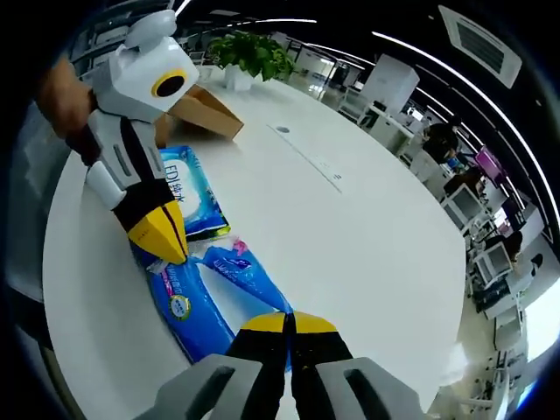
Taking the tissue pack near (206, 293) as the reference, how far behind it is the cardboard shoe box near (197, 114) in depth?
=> 4.7 inches
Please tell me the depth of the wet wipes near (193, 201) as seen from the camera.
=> 7.6 inches
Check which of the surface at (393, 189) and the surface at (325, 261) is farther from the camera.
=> the surface at (393, 189)
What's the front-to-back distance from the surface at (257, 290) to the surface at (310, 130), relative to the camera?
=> 16.3 inches
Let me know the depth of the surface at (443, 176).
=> 74.5 inches
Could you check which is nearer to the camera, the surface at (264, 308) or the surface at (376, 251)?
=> the surface at (264, 308)
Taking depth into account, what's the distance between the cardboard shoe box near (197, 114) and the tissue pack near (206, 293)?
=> 10.8 inches
